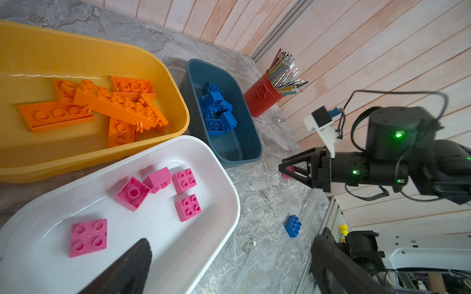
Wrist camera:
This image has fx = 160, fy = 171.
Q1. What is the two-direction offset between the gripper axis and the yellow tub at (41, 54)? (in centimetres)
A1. Slide 24.2 cm to the left and 9.7 cm up.

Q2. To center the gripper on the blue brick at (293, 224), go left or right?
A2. Right, that's it.

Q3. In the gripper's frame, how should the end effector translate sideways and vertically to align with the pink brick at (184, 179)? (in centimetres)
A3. In the tool frame, pointing the fingers straight at the pink brick at (184, 179) calls for a shift of 7.8 cm to the left and 8.2 cm down.

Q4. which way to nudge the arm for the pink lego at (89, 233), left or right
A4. Going by the photo, left.

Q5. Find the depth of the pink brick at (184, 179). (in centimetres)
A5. Approximately 28.6 cm.

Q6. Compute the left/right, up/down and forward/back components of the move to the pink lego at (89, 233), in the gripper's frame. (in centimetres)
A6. In the tool frame, the offset from the fingertips to the pink lego at (89, 233) is 15.8 cm to the left, 7.3 cm down and 6.8 cm forward.

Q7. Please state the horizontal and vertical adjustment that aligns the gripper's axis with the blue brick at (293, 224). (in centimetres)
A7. The sideways and vertical offset from the gripper's axis to the blue brick at (293, 224) is 17.3 cm to the right and 27.5 cm down.

